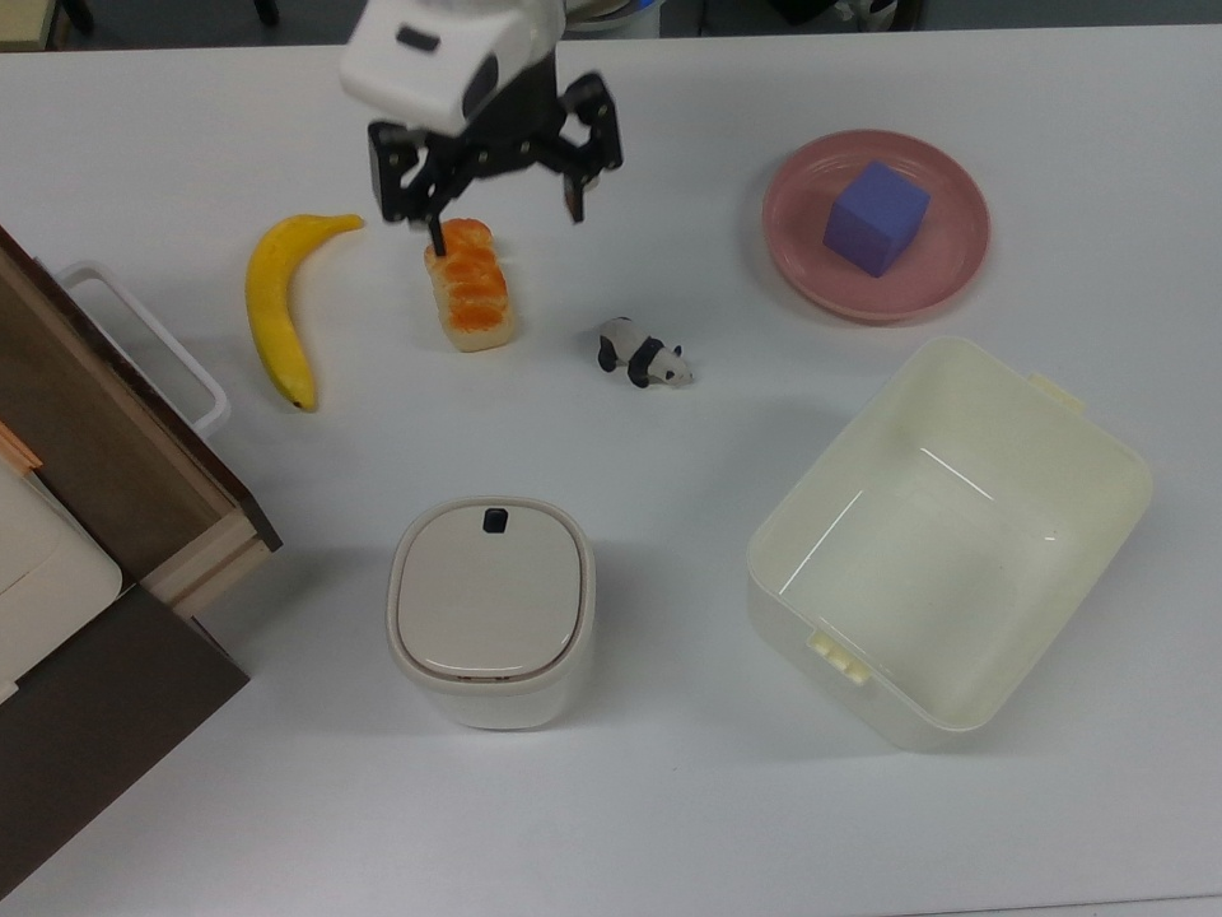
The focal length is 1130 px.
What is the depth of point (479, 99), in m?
0.55
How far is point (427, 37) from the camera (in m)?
0.54
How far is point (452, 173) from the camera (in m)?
0.66
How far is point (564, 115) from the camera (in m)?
0.66
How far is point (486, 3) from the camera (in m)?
0.53
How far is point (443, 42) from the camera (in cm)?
53.5
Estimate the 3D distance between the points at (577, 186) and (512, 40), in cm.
17.0
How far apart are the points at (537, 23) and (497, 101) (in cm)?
5.4
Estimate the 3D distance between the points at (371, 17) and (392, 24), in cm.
1.2
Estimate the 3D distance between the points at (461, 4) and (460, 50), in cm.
2.1
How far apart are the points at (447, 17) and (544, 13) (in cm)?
5.0
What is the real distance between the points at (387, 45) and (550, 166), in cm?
15.9
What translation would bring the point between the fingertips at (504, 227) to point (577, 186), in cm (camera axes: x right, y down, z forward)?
4.9, -2.0, -2.5
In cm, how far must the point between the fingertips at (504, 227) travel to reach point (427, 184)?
6.5
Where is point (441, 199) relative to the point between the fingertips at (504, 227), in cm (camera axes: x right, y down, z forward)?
-2.9, -0.4, -6.2
